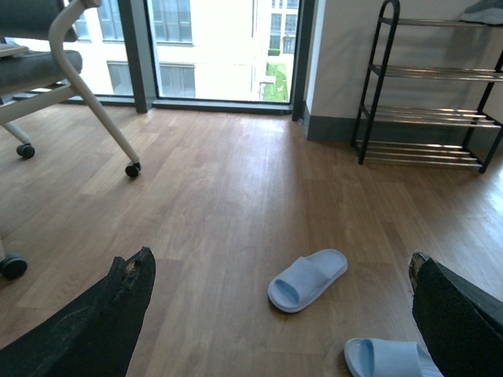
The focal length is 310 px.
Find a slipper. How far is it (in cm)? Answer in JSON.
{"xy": [294, 290], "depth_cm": 69.2}
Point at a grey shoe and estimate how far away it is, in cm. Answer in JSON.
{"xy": [479, 13], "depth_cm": 108.0}
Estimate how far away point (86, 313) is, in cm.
6.8
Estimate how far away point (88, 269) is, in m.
0.75
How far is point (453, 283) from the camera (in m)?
0.08
